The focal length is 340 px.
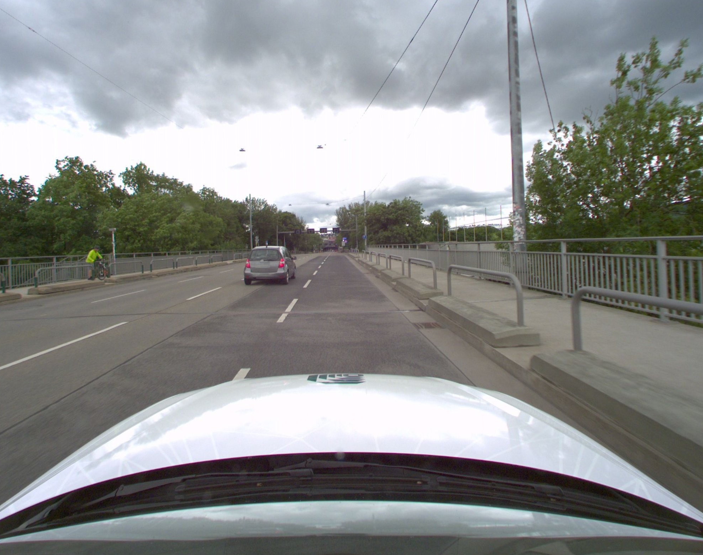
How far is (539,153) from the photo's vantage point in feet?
37.9

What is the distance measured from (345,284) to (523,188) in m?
6.98

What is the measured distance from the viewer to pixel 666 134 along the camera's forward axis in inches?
347

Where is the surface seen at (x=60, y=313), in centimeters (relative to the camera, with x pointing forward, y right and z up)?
(839, -739, -90)

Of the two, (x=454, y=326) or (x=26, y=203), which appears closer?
(x=454, y=326)

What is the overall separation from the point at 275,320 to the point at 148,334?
2.36m

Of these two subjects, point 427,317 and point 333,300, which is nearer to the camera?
point 427,317

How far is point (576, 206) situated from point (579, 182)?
0.73 metres

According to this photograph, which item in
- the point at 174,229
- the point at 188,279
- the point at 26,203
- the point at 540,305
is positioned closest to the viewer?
the point at 540,305

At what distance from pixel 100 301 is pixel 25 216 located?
41.2 m

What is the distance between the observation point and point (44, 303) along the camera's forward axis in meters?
10.5

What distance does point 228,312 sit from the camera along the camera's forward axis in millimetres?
7897

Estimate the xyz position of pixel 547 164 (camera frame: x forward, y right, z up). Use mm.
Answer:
(10798, 6056, 3486)

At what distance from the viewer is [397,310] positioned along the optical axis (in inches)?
319

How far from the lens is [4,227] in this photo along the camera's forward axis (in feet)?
110

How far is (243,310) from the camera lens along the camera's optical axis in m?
8.34

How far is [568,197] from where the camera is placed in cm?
1082

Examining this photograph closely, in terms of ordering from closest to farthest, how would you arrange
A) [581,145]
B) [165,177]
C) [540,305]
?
[540,305], [581,145], [165,177]

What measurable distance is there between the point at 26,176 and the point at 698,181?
56.4 metres

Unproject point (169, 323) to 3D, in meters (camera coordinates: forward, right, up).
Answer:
(6.85, -3.70, -0.91)

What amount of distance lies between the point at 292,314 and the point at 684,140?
35.4 feet

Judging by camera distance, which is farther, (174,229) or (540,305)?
(174,229)

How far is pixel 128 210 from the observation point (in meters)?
33.1
